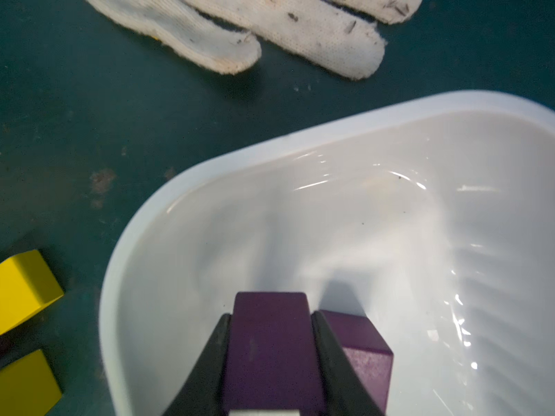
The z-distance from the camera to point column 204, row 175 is 71 mm.
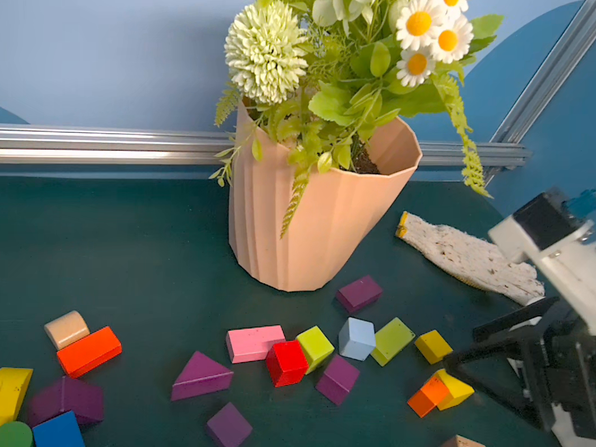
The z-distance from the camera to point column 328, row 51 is 294 mm.
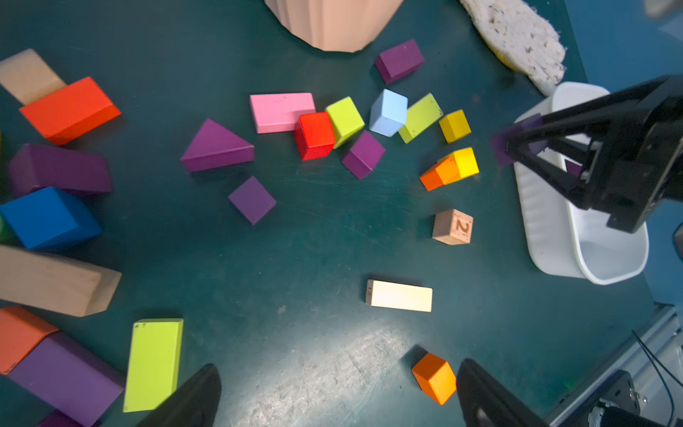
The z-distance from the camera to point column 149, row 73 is 208 mm.
